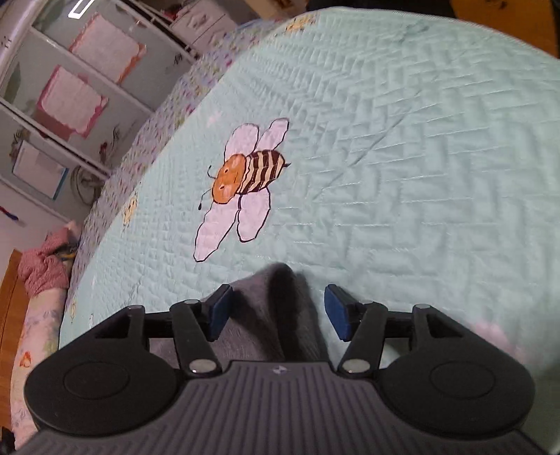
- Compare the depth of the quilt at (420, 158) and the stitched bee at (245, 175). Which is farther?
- The stitched bee.
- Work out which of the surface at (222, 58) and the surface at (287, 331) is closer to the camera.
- The surface at (287, 331).
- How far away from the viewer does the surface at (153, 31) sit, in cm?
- About 138.1 centimetres.
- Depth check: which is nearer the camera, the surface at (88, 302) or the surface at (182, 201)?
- The surface at (182, 201).
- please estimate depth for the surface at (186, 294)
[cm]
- About 24.3 centimetres.
